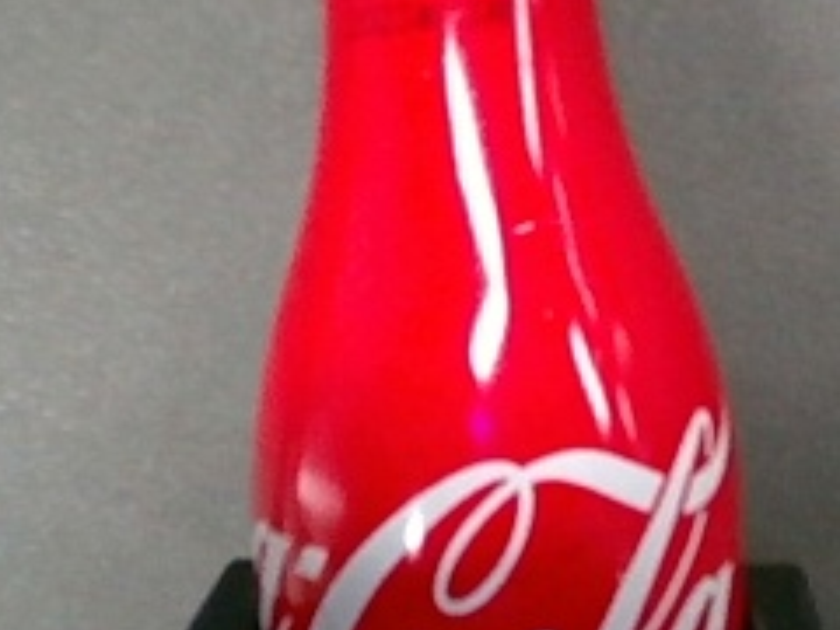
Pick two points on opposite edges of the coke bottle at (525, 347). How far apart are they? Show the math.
Physical span ≈ 4.3 cm
Edges: (272, 354), (709, 342)
Span in pixels = √((709 − 272)² + (354 − 342)²) = 437 px
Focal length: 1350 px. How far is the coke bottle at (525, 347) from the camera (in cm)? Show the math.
Distance = focal length × physical span / span in pixels = 1350 × 4.3 / 437 = 13.3 cm
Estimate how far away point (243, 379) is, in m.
0.17
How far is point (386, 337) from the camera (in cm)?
12.6
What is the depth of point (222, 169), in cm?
17.2
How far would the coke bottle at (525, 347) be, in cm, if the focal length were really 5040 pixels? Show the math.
Distance = focal length × physical span / span in pixels = 5040 × 4.3 / 437 = 49.6 cm
